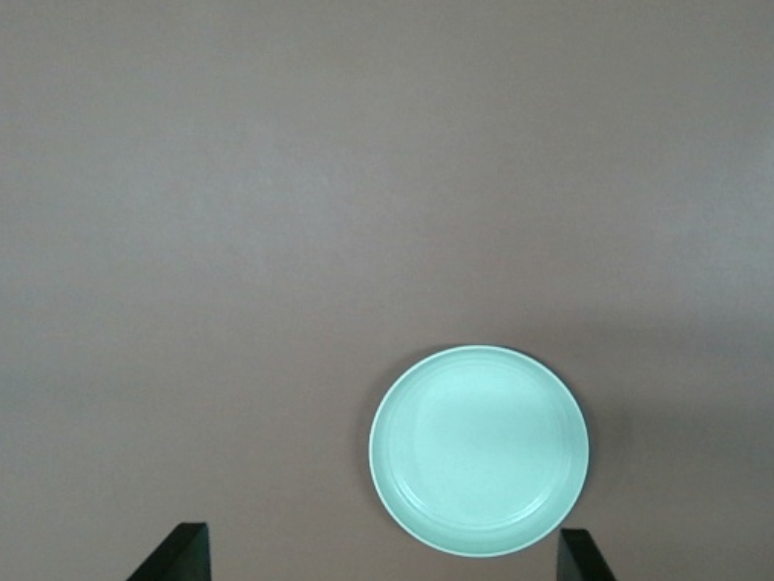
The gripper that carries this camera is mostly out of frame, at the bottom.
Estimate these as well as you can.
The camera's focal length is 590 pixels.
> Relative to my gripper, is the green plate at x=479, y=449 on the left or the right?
Right.
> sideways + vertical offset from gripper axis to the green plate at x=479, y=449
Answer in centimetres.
Right by 6.3 cm / down by 8.1 cm.
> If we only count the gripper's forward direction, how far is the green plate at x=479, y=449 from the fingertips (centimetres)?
38.7 cm.
